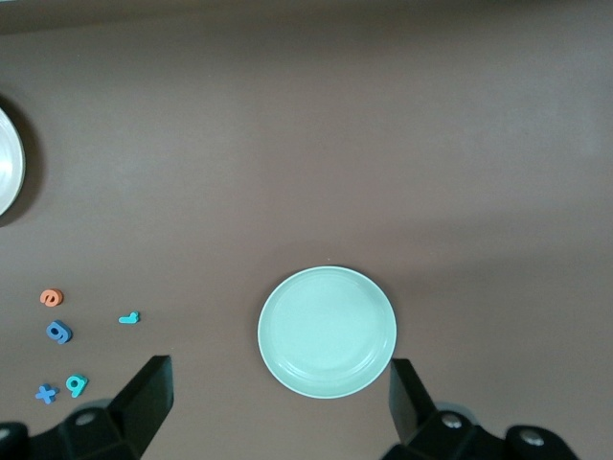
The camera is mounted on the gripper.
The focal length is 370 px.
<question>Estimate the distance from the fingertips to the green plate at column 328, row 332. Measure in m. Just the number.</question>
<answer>0.397</answer>
